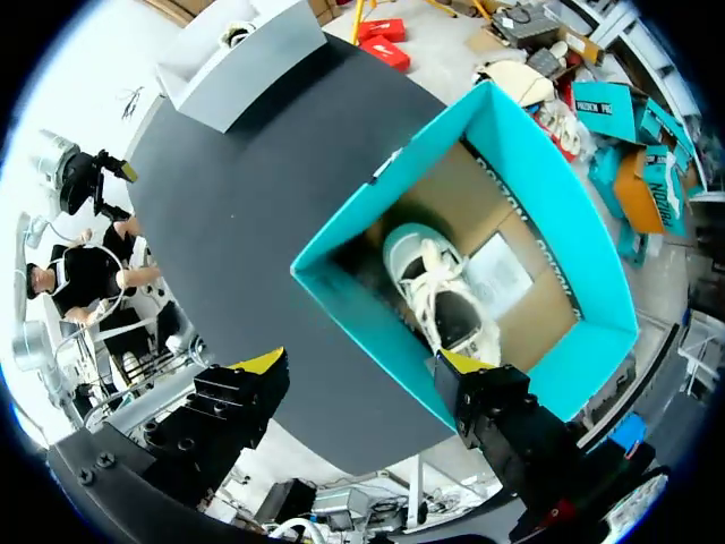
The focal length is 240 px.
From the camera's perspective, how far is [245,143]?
0.375m

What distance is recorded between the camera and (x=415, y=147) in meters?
0.200

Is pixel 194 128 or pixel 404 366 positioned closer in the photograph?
pixel 404 366

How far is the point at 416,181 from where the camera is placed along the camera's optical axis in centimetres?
33.1

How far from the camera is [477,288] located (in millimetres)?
337

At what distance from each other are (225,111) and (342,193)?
300 millimetres

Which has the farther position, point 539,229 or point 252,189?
point 252,189

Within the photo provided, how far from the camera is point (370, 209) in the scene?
0.267 metres

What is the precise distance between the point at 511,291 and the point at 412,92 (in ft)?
1.202

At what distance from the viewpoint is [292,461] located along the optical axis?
1.434 metres

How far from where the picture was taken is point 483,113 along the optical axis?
21.4 centimetres

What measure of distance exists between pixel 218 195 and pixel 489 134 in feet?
1.561

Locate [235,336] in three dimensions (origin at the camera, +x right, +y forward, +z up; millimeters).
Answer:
(-262, 428, -139)

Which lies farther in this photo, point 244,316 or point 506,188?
point 244,316

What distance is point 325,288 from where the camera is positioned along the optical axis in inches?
9.73

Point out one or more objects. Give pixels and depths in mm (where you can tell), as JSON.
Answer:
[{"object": "white paper sheet", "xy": [504, 271], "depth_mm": 326}, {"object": "shoebox", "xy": [566, 193]}, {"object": "shoe", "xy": [442, 297], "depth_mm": 278}]

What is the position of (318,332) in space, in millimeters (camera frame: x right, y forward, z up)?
(-74, 393, -110)

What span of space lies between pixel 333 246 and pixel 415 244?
0.327 feet
